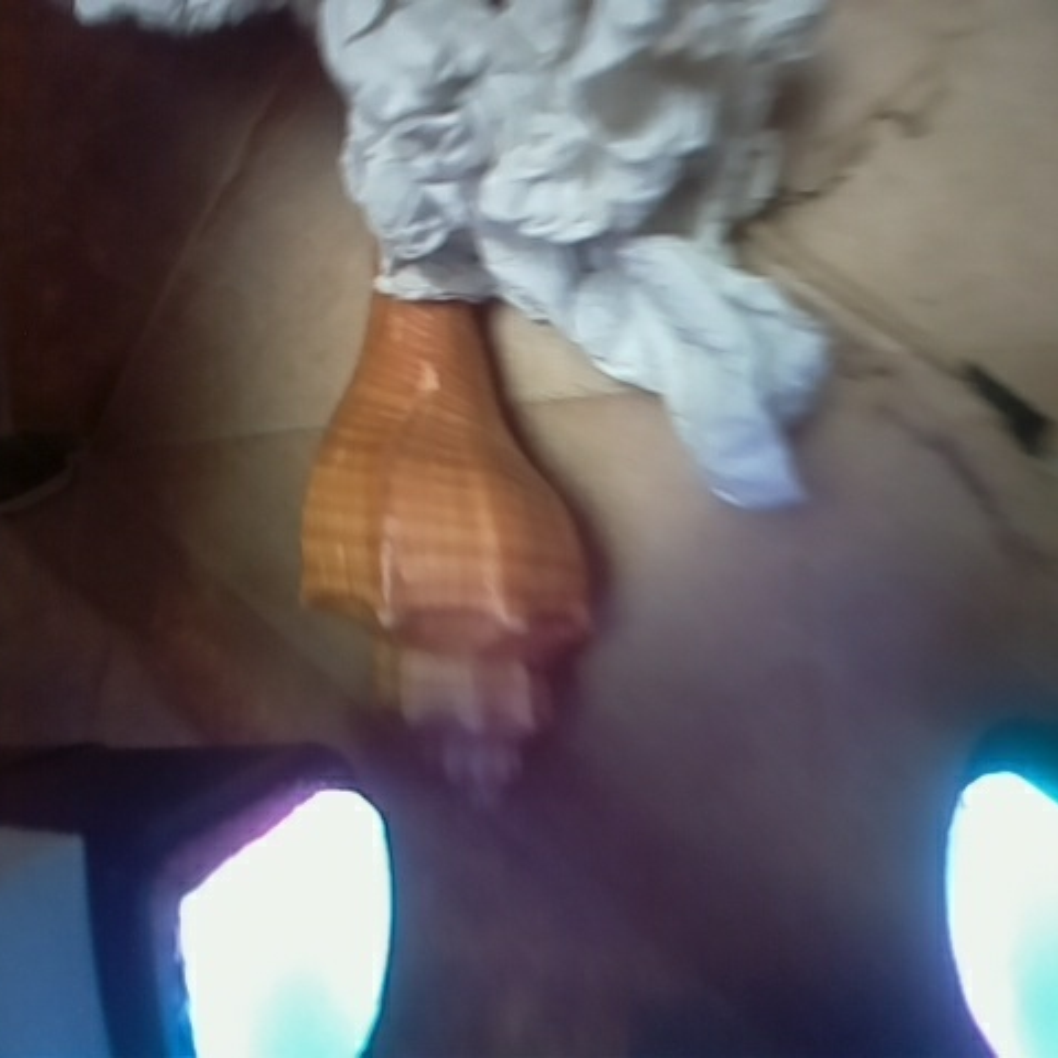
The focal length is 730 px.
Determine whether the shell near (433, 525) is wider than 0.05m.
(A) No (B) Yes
(A) No
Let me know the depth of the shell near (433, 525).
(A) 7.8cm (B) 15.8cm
(A) 7.8cm
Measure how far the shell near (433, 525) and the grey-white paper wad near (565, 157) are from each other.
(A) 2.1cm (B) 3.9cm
(B) 3.9cm
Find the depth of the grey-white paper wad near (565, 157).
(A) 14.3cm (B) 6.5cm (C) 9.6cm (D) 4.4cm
(B) 6.5cm
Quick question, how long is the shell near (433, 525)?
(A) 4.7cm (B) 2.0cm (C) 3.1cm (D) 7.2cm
(A) 4.7cm
